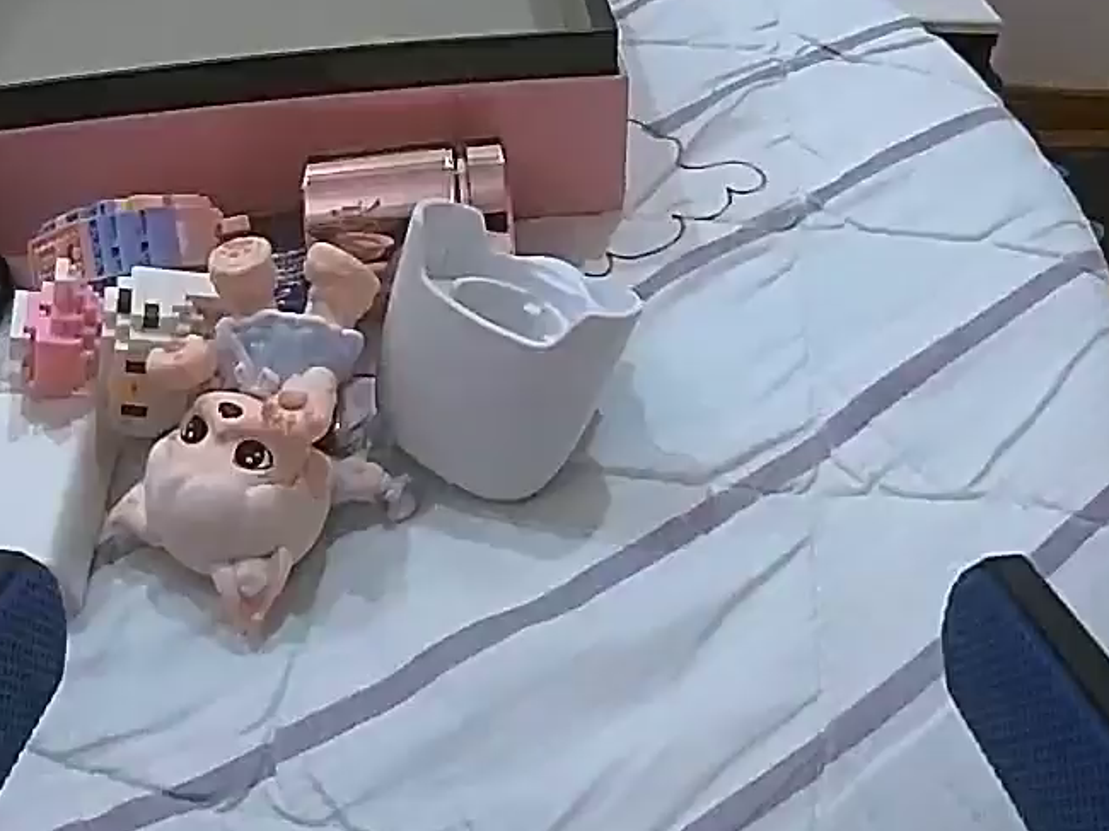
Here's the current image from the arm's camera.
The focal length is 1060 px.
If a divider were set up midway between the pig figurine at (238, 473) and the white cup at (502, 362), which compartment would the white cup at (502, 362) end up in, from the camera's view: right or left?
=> Right.
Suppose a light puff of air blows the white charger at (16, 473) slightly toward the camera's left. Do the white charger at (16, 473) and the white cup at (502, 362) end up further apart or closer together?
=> Further apart.
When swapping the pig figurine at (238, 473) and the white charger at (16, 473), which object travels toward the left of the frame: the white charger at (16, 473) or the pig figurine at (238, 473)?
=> The pig figurine.
